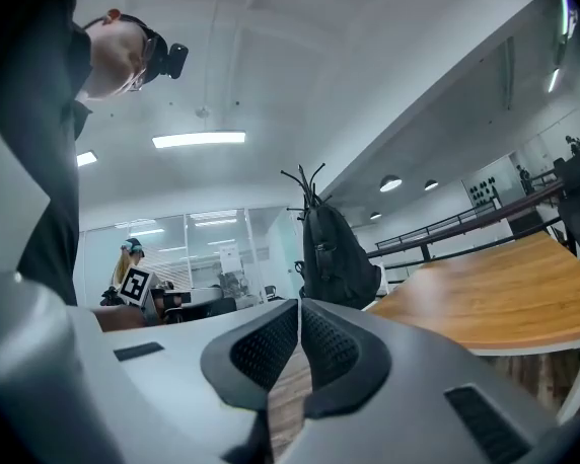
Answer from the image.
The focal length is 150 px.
The camera's distance to the surface at (311, 248) comes out to 0.71 m.
The z-distance from the camera to the surface at (167, 305) is 0.24 m.
In this photo, of the surface at (283, 213) and the surface at (224, 269), the one closer to the camera is the surface at (224, 269).
Taking depth into account, the surface at (357, 120) and the surface at (311, 248) are 1.81 m apart.
Measured from the camera, the surface at (357, 120) is 1.52 m away.
The distance between the lens and the surface at (314, 166) is 2.58 m.
The surface at (167, 305) and the surface at (314, 166) are 2.77 m apart.
The direct distance between the surface at (172, 186) and the surface at (283, 213) works out to 2.31 m.
